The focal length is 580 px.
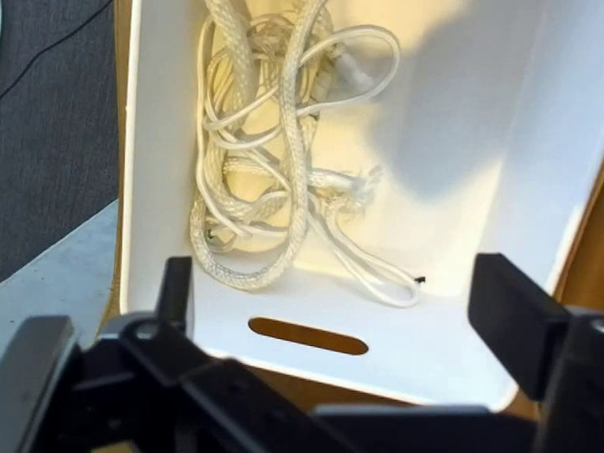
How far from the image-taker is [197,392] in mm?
93

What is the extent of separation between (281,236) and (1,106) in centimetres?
106.9

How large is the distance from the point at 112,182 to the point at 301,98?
36.54 inches

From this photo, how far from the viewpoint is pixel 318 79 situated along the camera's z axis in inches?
20.09

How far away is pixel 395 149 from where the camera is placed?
1.718 ft

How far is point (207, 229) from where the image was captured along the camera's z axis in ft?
1.884

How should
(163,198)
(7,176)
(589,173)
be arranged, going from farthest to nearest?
1. (7,176)
2. (163,198)
3. (589,173)

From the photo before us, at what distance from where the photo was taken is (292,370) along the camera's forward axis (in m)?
0.445

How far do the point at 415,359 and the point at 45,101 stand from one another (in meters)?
1.131

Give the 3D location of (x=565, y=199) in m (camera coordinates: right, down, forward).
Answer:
(0.160, -0.017, 0.376)

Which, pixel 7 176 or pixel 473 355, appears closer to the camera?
pixel 473 355

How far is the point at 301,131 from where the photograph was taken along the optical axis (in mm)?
523

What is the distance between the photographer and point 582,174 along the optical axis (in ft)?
1.173

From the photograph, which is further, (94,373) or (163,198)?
(163,198)

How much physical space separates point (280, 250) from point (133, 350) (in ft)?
1.490

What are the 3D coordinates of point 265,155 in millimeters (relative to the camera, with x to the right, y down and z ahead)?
(-35, -67, 542)

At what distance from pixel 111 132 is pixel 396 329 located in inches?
38.48

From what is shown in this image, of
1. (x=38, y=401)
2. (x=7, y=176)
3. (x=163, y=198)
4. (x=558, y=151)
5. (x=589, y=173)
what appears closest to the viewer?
(x=38, y=401)

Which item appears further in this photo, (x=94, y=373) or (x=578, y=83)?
(x=578, y=83)

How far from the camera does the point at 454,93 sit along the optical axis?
504mm

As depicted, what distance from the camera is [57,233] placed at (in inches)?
54.85

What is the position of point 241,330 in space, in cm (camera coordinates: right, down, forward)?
(-5.2, 8.8, 48.2)

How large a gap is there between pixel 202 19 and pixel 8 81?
3.316 feet
